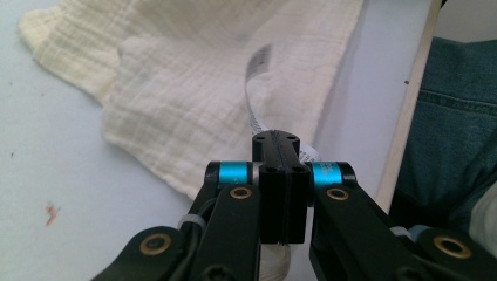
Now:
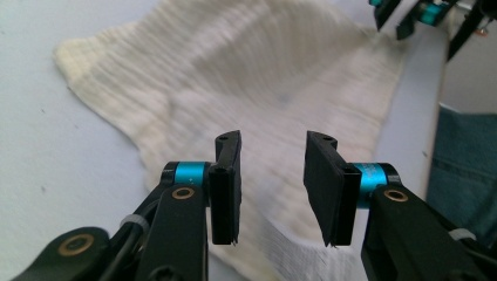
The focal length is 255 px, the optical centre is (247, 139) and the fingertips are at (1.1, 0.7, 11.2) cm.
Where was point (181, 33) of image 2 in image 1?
out of view
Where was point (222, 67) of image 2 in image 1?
[169, 9]
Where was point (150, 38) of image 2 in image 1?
out of view
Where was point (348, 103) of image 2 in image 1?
[311, 30]
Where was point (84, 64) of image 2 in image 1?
[46, 33]
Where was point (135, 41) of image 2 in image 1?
[91, 1]
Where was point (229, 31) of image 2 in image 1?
out of view
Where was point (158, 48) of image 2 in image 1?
[114, 4]
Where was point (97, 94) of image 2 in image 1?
[59, 59]
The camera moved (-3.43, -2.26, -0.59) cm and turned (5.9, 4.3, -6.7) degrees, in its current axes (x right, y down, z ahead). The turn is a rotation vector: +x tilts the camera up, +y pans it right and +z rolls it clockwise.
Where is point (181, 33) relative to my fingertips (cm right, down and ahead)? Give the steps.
Match in image 1: out of view, so can't triangulate
Estimated depth ≈ 22.3 cm
Right of the camera = (x - centre x) × depth / focal length = (181 - 247) × 22.3 / 255 = -5.8 cm
Down from the camera = (y - centre y) × depth / focal length = (33 - 139) × 22.3 / 255 = -9.3 cm
Offset = (right, down, depth) - fingertips = (-5.8, -9.3, 22.3) - (1.1, 0.7, 11.2) = (-6.9, -10.0, 11.1) cm
Between the fingers? no
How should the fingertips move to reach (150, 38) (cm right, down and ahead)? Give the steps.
Match in image 1: out of view, so can't triangulate
Estimated depth ≈ 23.1 cm
Right of the camera ≈ -8.8 cm
Down from the camera ≈ -9.3 cm
Offset = (right, down, depth) - fingertips = (-8.8, -9.3, 23.1) - (1.1, 0.7, 11.2) = (-9.9, -10.0, 11.9) cm
Between the fingers? no
